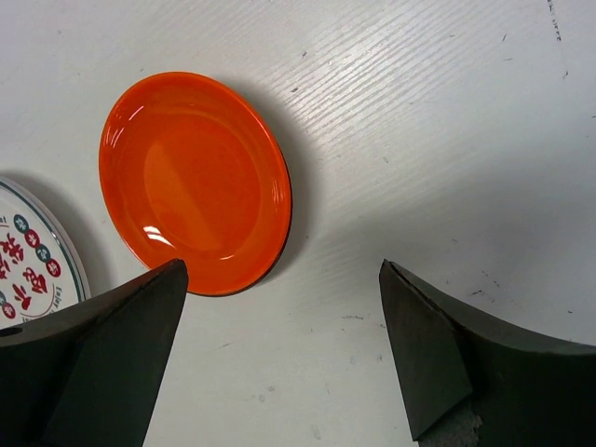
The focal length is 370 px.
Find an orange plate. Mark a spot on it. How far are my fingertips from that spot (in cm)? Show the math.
Where the fingertips would meet: pixel (282, 269), depth ~ 14.9 cm
Orange plate: pixel (193, 172), depth ~ 26.0 cm
Forward = object depth - fingertip depth = 26.0 - 14.9 = 11.1 cm
Right of the fingertips ~ -6.9 cm
Down from the fingertips ~ -5.7 cm
Total distance = sqrt(forward**2 + right**2 + down**2) = sqrt(11.1**2 + (-6.9)**2 + (-5.7)**2) = 14.3 cm
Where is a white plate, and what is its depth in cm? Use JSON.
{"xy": [42, 274], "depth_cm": 33.8}
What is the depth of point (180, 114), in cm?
24.3
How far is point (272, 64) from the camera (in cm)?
23.3
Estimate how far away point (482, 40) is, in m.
0.20
